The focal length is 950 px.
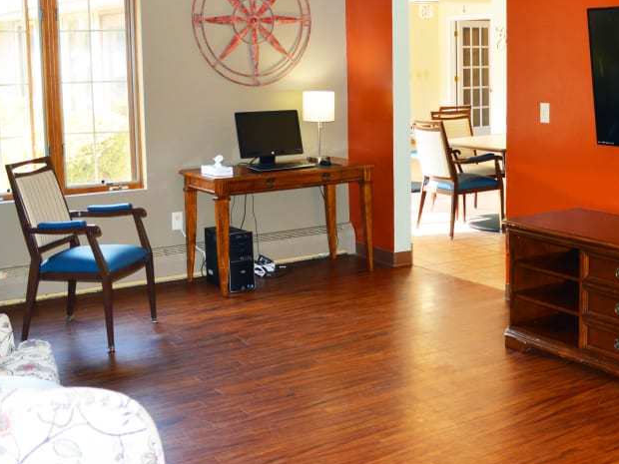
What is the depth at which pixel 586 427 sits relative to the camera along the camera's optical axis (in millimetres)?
3827

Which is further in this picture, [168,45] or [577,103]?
[168,45]

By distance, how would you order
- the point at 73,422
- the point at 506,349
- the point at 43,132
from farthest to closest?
the point at 43,132
the point at 506,349
the point at 73,422

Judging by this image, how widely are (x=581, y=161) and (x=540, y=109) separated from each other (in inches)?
17.1

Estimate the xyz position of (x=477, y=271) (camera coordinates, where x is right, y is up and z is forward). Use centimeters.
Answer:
(116, -28, 651)

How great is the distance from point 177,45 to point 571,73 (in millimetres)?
2643

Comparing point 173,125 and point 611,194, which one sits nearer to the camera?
point 611,194

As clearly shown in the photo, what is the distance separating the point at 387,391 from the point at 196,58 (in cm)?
306

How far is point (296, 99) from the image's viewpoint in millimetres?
6864

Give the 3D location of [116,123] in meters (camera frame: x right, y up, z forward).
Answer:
(-1.27, 0.72, 6.32)

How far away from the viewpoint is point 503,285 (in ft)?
20.0

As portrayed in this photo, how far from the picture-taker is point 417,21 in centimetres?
1275

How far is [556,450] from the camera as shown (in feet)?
11.9

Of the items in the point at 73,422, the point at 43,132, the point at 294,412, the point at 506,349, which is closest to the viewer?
the point at 73,422

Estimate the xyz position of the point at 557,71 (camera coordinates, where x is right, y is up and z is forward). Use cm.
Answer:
(140, 90, 524)

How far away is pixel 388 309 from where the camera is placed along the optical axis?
18.5 feet

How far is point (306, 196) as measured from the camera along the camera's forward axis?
7.03 meters

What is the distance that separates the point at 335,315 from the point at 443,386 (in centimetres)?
129

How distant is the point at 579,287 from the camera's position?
4.42 m

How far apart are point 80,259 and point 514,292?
2298mm

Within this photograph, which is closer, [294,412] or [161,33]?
[294,412]

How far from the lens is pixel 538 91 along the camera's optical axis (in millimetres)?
5388

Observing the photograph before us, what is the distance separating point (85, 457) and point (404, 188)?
17.7 feet
